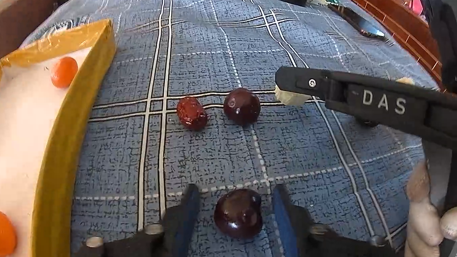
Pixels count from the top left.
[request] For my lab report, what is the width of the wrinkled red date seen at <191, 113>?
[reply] 2.0 cm.
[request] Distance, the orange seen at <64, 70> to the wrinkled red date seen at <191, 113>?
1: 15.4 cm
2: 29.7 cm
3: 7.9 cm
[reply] 1: 15.4 cm
